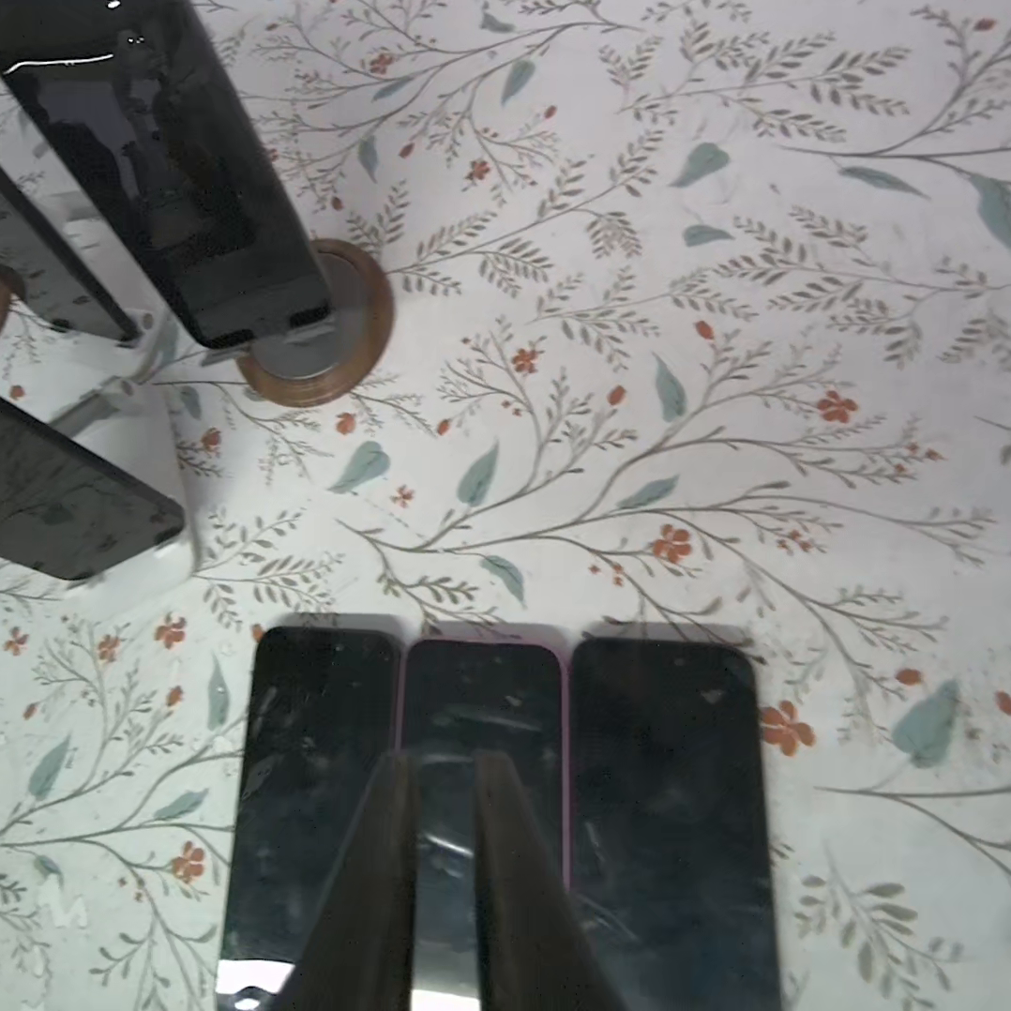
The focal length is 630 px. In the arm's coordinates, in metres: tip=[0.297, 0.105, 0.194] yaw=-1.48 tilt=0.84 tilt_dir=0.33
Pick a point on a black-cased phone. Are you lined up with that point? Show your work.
Black-cased phone: pixel (324, 672)
Spot straight below the gripper: (553, 717)
Offset right in the image: about -0.100 m
Offset up in the image: about 0.017 m
Image right, in the arm's axes = (cos(yaw), sin(yaw)) = (cos(-1.48), sin(-1.48)) = (0.091, -0.996)
Image up, in the arm's axes = (-sin(yaw), cos(yaw)) = (0.996, 0.091)
Move = offset right * image right + offset up * image up = -0.100 * (0.091, -0.996) + 0.017 * (0.996, 0.091) = (0.008, 0.101) m
New position = tip + move = (0.297, 0.105) + (0.008, 0.101) = (0.305, 0.206) m
Distance to move = sqrt(0.008^2 + 0.101^2) = 0.101 m
Lined up (within 0.02 m)? 0.101 >= 0.02, so no
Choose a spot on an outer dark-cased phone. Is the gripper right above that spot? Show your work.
Outer dark-cased phone: pixel (80, 20)
Spot straight below the gripper: (553, 717)
Offset right in the image: about -0.119 m
Offset up in the image: about 0.199 m
Image right, in the arm's axes = (cos(yaw), sin(yaw)) = (cos(-1.48), sin(-1.48)) = (0.091, -0.996)
Image up, in the arm's axes = (-sin(yaw), cos(yaw)) = (0.996, 0.091)
Move = offset right * image right + offset up * image up = -0.119 * (0.091, -0.996) + 0.199 * (0.996, 0.091) = (0.187, 0.137) m
New position = tip + move = (0.297, 0.105) + (0.187, 0.137) = (0.484, 0.242) m
Distance to move = sqrt(0.187^2 + 0.137^2) = 0.232 m
Lined up (within 0.02 m)? 0.232 >= 0.02, so no
